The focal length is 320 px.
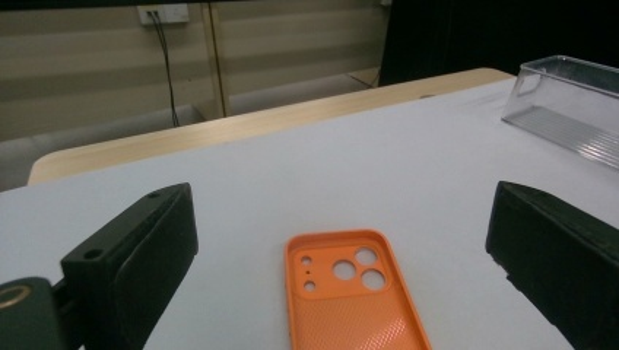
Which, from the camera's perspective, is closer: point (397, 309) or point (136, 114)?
point (397, 309)

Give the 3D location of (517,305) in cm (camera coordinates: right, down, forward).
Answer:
(13.7, 8.6, 20.7)

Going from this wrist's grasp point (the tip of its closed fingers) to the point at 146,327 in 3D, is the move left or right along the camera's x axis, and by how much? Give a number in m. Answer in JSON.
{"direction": "left", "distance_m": 0.044}

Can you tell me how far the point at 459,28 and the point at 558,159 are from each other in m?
1.169

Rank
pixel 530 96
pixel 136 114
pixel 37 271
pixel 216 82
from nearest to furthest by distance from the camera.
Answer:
pixel 37 271, pixel 530 96, pixel 136 114, pixel 216 82

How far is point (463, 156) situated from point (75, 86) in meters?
1.338

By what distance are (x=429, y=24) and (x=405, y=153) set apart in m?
1.194

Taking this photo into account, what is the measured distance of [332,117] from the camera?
1.511 ft

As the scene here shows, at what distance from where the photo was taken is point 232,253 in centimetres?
23.5

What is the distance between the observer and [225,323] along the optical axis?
0.194 meters

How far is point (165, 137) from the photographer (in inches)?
15.83

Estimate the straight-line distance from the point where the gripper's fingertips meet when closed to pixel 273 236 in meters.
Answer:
0.147

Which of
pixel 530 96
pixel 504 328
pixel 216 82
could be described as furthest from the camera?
pixel 216 82

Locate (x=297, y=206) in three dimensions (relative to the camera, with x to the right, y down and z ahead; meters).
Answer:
(-0.011, 0.027, 0.277)

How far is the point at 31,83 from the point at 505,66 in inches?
66.55

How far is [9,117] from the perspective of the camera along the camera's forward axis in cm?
109.7

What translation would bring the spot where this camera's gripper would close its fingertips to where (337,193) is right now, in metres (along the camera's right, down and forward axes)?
(0.016, 0.009, 0.179)

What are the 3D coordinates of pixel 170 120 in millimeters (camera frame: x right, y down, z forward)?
(-633, -249, 1429)

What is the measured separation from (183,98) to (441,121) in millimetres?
1253

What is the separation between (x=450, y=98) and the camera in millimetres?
476

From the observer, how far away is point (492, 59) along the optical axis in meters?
1.208

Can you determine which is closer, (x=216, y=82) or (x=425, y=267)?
(x=425, y=267)

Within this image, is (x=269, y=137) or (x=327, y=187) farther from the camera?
(x=269, y=137)

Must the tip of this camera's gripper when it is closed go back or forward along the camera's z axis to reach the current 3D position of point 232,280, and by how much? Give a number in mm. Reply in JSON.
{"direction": "forward", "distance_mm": 103}

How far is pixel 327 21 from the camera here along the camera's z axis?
5.141 ft

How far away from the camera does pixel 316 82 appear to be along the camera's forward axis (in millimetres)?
1731

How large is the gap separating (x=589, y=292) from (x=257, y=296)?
181mm
